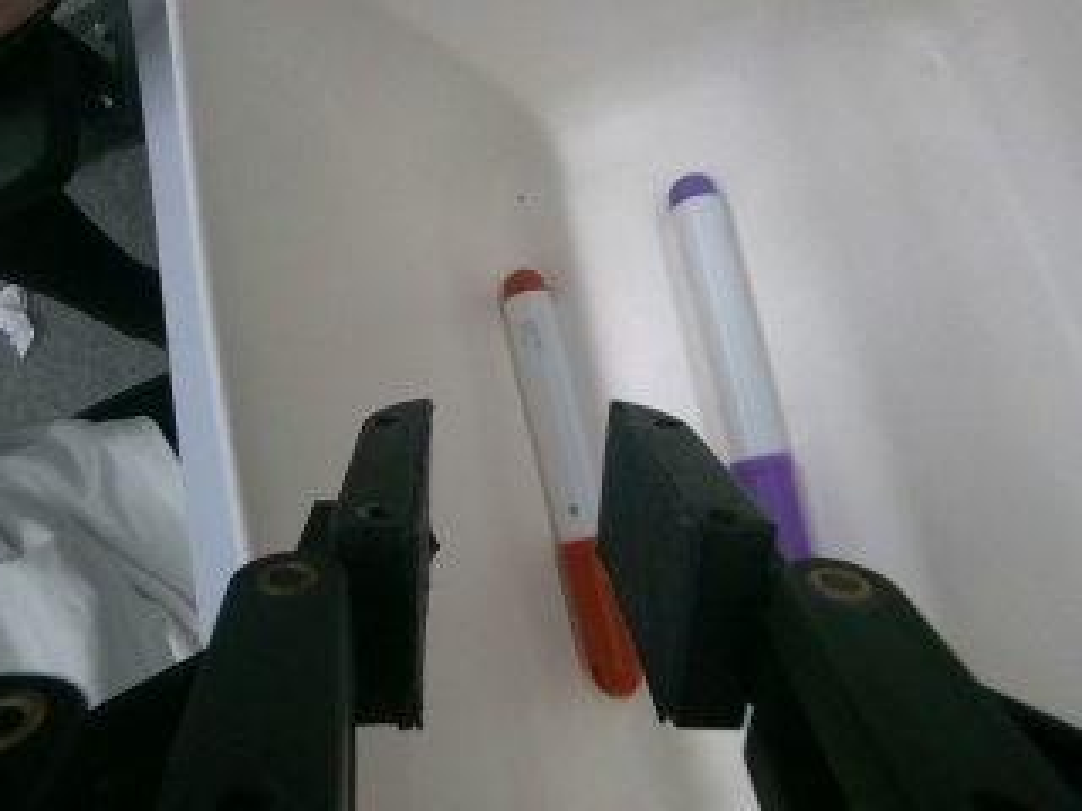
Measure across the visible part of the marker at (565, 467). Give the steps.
Actual span ≈ 13.2 cm
Edge pixels: (520, 270), (617, 695)
Span in pixels = sqrt((617 - 520)^2 + (695 - 270)^2) = 436 px
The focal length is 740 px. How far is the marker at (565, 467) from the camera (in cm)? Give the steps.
Depth = focal length * actual span / span in pixels = 740 * 13.2 / 436 = 22.4 cm
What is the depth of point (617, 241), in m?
0.241
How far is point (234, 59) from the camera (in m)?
0.140
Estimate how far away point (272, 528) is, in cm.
11.5
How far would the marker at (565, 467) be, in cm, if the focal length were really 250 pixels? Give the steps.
Depth = focal length * actual span / span in pixels = 250 * 13.2 / 436 = 7.6 cm
